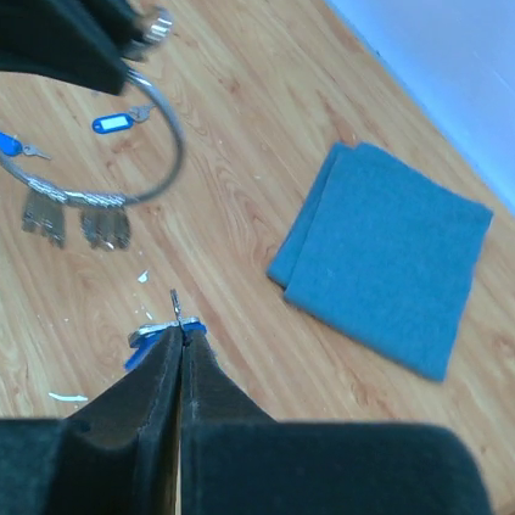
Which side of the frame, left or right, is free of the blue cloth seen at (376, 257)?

Left

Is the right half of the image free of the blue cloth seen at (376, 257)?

No

